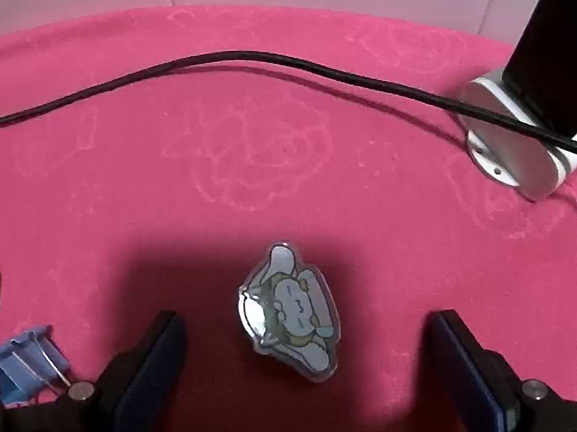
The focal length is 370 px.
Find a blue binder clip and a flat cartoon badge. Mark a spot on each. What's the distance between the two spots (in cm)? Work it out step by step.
Blue binder clip: at (25, 361), depth: about 9.0 cm
Flat cartoon badge: at (290, 307), depth: about 10.7 cm
Gap in the image plane: about 9.2 cm
Depth gap = 10.7 - 9.0 = 1.7 cm
Straight-line distance = sqrt(gap in the image plane^2 + depth gap^2) = sqrt(9.2^2 + 1.7^2) = 9.4 cm
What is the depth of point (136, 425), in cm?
6.8
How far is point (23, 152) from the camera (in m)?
0.154
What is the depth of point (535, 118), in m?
0.120
